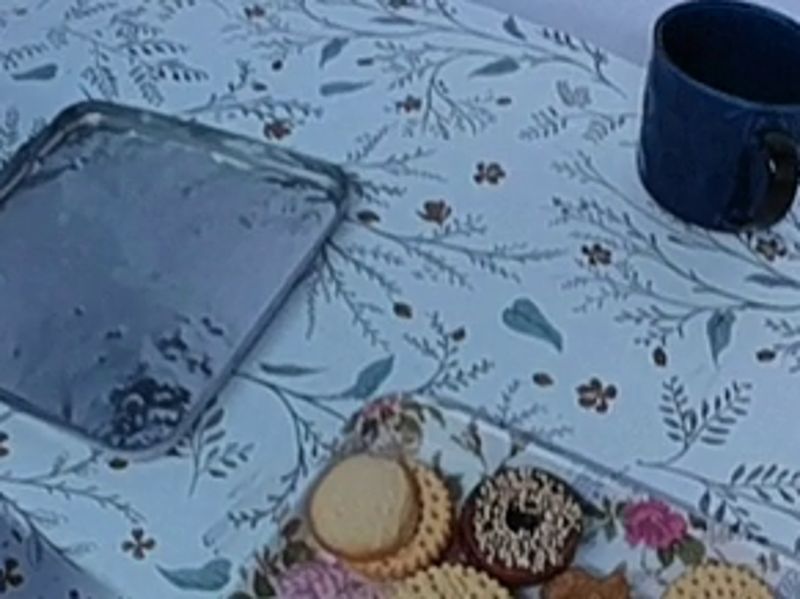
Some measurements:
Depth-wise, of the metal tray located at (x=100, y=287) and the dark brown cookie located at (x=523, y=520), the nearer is the dark brown cookie.
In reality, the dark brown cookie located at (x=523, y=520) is 4.1 cm wide.
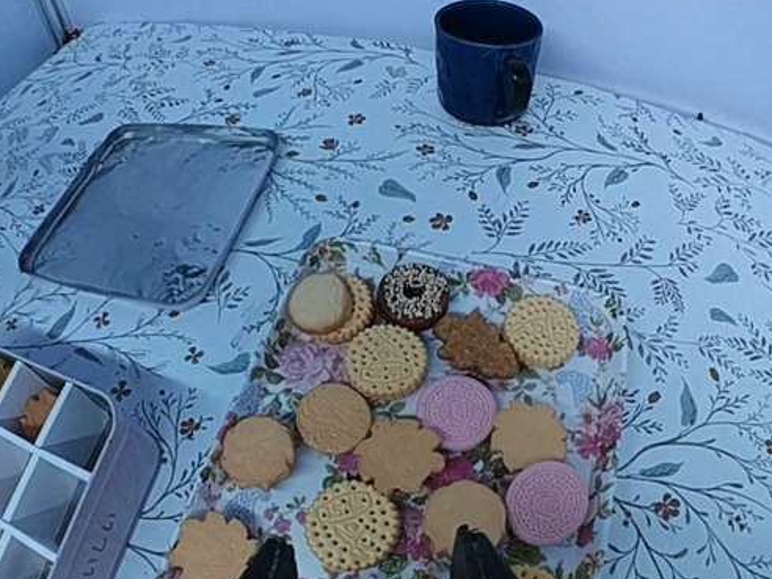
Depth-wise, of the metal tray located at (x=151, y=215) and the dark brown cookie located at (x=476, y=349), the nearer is the dark brown cookie.
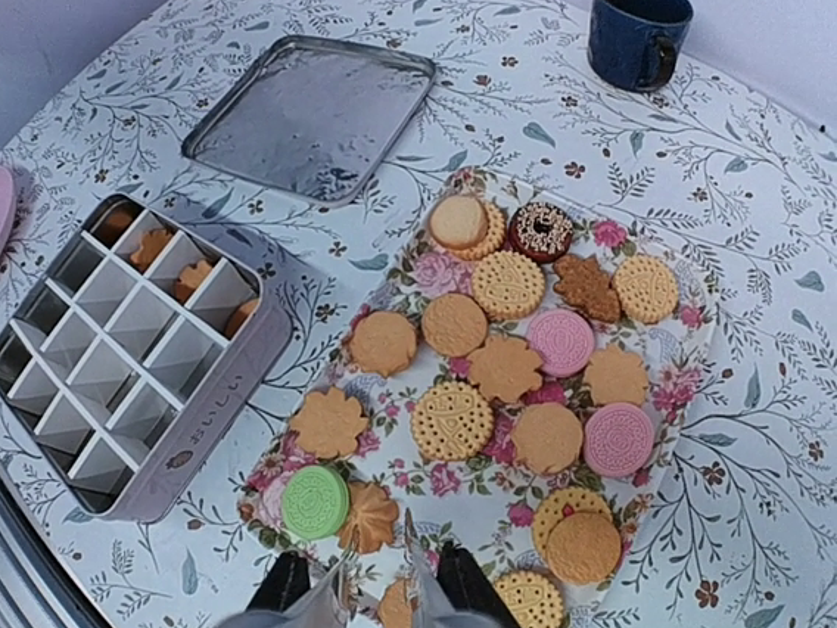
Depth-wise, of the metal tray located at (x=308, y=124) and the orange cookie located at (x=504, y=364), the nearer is the orange cookie.
